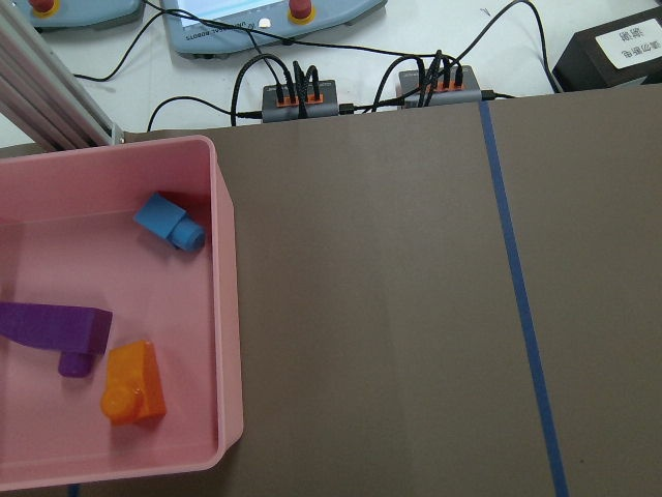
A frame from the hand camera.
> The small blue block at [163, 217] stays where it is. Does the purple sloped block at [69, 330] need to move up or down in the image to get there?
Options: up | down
up
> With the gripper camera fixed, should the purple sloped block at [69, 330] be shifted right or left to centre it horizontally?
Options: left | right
right
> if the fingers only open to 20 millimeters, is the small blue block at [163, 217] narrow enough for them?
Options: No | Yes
No
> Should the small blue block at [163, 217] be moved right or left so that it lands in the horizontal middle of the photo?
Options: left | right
right
